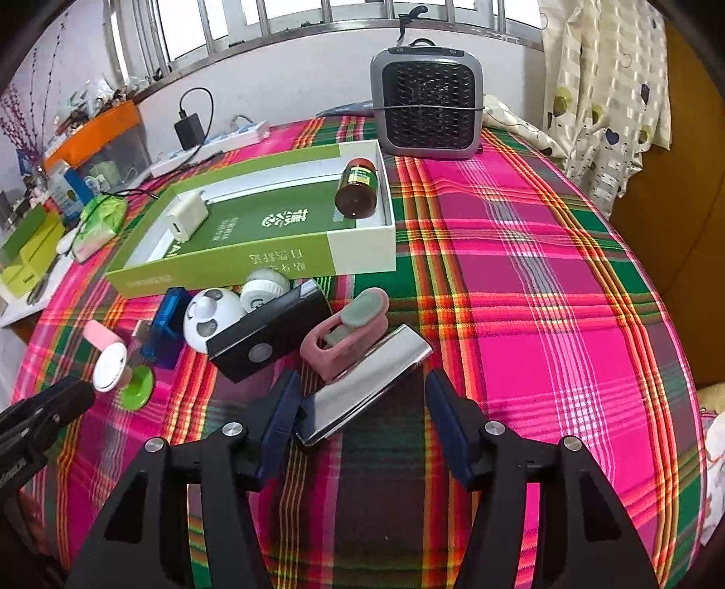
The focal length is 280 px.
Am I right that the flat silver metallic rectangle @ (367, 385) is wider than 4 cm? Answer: no
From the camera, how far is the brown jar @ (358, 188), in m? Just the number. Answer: 0.186
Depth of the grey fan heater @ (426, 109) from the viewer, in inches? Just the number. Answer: 8.8
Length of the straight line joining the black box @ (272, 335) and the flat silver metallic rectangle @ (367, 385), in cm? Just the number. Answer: 5.1
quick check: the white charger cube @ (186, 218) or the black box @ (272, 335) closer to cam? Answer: black box
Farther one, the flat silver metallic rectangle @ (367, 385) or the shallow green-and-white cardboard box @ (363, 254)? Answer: shallow green-and-white cardboard box
